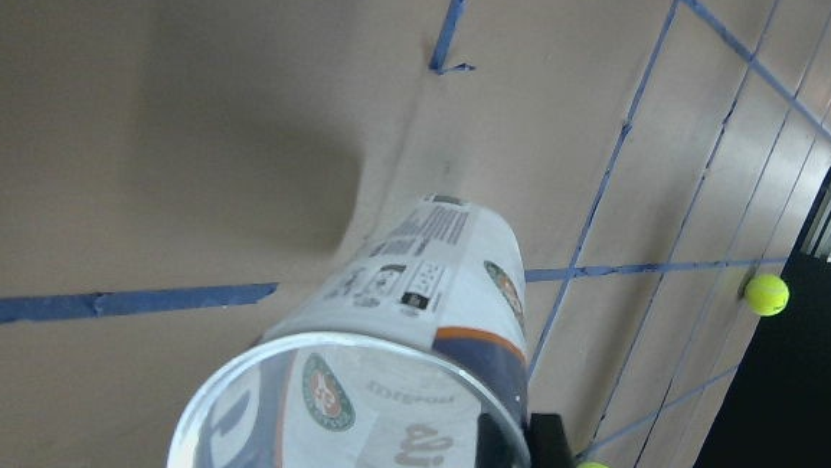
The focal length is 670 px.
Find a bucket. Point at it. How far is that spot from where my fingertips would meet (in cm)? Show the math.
Where the fingertips would meet: at (516, 456), depth: about 16.0 cm
Bucket: at (356, 409), depth: about 20.8 cm
Forward = object depth - fingertip depth = 20.8 - 16.0 = 4.8 cm
Right of the fingertips: about -4.6 cm
Down from the fingertips: about 0.3 cm
Straight-line distance = sqrt(forward^2 + right^2 + down^2) = sqrt(4.8^2 + (-4.6)^2 + 0.3^2) = 6.7 cm
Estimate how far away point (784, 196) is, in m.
1.07
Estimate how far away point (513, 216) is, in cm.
45.4
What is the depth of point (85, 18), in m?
0.21
